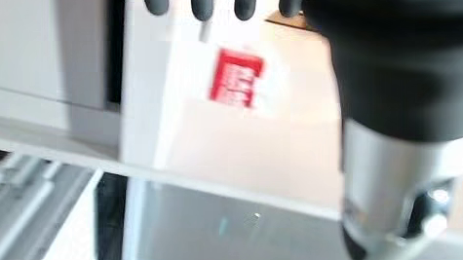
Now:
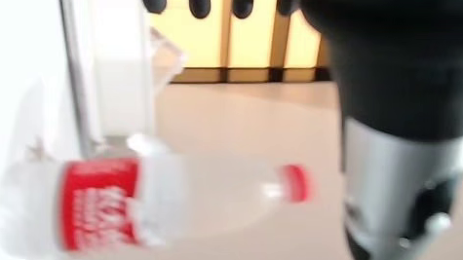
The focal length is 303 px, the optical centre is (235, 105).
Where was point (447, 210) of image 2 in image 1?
on the gripper
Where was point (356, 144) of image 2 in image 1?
on the gripper
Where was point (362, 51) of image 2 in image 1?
on the gripper
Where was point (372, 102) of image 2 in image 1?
on the gripper
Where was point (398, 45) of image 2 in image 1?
on the gripper
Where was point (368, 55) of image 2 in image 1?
on the gripper
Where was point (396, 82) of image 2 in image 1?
on the gripper
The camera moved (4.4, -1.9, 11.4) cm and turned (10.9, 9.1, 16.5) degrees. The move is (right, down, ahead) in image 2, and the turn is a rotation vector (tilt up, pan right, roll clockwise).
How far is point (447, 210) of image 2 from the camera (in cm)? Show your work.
Same point in image 1: it moves with the camera, so can't triangulate
Depth by eye ≈ 7.7 cm
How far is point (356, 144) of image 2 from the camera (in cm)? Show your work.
Same point in image 1: it moves with the camera, so can't triangulate
Depth by eye ≈ 7.8 cm
